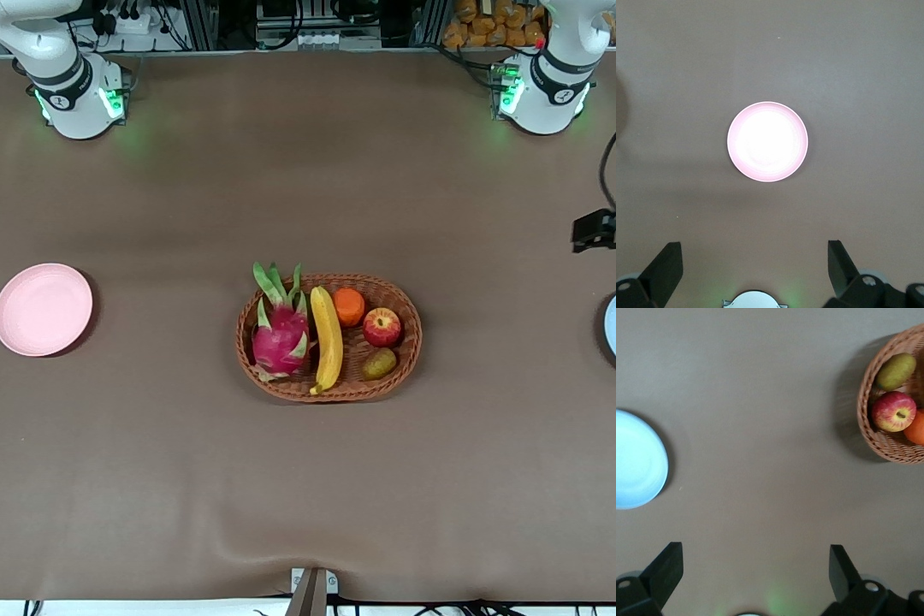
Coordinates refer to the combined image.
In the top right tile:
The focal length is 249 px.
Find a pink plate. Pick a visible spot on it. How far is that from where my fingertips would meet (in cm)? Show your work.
Where the fingertips would meet: pixel (755, 245), depth: about 16.4 cm
Pink plate: pixel (767, 141), depth: about 61.8 cm
Ahead = object depth - fingertip depth = 61.8 - 16.4 = 45.4 cm
Right of the fingertips: about 0.1 cm
Down from the fingertips: about -9.3 cm
Total distance = sqrt(ahead^2 + right^2 + down^2) = sqrt(45.4^2 + 0.1^2 + (-9.3)^2) = 46.3 cm
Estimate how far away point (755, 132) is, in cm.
61.4
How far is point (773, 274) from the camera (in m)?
0.682
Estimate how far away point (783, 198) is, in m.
0.648
